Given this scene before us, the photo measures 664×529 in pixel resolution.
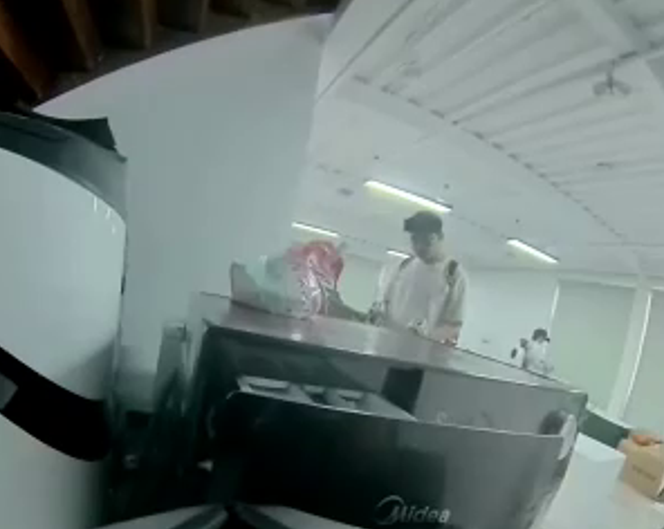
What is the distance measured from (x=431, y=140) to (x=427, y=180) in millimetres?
1087

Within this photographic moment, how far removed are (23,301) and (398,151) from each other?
155.24 inches

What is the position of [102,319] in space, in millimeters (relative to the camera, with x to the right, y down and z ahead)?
(-326, 69, 406)

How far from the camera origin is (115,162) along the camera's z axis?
462 mm

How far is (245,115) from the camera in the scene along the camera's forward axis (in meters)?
1.783

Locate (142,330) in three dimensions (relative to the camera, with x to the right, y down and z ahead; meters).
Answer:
(-0.967, 0.321, 1.535)

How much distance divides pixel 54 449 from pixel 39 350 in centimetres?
14.3

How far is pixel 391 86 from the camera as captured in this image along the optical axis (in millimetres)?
2932

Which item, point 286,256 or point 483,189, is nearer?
point 286,256

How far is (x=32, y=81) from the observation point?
110.5cm

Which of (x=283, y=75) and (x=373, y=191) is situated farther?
(x=373, y=191)

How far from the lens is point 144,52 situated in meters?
1.483

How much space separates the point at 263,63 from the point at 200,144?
1.986 feet

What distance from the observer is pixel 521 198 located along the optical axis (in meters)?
4.459

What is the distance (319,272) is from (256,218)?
1226 millimetres

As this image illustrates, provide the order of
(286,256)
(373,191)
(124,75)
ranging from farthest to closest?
1. (373,191)
2. (124,75)
3. (286,256)

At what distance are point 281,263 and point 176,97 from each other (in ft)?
4.790

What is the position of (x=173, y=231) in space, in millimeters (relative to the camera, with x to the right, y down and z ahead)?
(-784, -191, 1610)

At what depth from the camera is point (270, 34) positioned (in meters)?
1.827

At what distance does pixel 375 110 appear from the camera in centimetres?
303.0

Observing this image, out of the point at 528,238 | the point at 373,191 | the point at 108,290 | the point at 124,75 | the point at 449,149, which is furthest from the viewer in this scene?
the point at 528,238

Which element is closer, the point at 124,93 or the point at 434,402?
the point at 434,402

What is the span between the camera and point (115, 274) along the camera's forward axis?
1.524ft
